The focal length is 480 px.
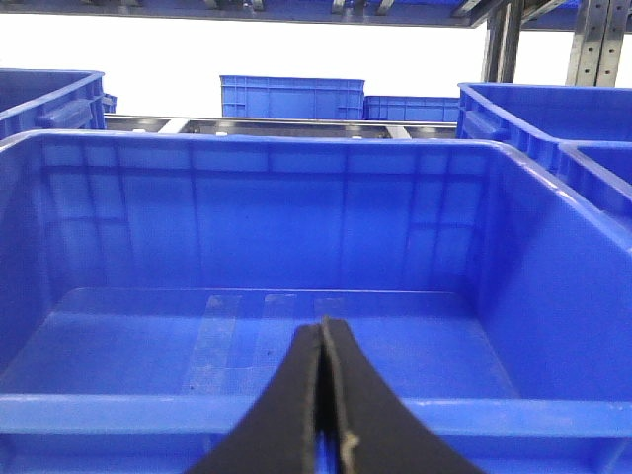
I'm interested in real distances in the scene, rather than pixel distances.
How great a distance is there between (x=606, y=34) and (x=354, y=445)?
1.196 metres

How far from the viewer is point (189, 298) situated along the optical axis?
1.498 feet

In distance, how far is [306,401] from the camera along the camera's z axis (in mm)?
80

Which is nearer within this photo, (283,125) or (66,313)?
(66,313)

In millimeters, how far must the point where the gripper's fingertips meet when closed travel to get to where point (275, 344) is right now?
294

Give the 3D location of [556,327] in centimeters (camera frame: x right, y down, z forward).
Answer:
(15.3, 6.5, 31.5)

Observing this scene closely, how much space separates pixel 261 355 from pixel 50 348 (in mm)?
168

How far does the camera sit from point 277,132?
940 millimetres

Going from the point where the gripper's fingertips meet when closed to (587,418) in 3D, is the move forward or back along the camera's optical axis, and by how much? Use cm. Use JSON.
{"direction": "forward", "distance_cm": 3.8}

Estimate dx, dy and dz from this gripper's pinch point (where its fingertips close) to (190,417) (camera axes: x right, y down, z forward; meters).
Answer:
(-0.041, 0.028, 0.035)

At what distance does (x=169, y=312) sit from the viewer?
0.438 metres

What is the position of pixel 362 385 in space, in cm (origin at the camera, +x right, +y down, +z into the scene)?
(0.7, 2.8, 8.4)

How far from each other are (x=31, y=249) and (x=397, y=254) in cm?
31.4

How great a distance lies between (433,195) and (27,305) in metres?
0.352

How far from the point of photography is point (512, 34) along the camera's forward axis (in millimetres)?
1445

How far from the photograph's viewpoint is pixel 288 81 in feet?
3.686

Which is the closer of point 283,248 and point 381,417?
point 381,417

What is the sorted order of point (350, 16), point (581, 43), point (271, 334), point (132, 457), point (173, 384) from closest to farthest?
point (132, 457) → point (173, 384) → point (271, 334) → point (581, 43) → point (350, 16)

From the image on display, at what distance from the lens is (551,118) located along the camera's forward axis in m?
0.687

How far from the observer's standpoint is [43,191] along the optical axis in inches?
16.20

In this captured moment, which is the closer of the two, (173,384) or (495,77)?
(173,384)

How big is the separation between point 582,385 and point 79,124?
585mm

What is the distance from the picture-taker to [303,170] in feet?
1.362

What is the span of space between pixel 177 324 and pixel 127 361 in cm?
5.6

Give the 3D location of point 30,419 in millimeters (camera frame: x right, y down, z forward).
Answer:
(-91, 60, 153)

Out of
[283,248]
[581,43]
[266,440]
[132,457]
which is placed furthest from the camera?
[581,43]

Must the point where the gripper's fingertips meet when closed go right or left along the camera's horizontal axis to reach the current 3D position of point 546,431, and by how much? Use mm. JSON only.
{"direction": "right", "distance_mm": 70}
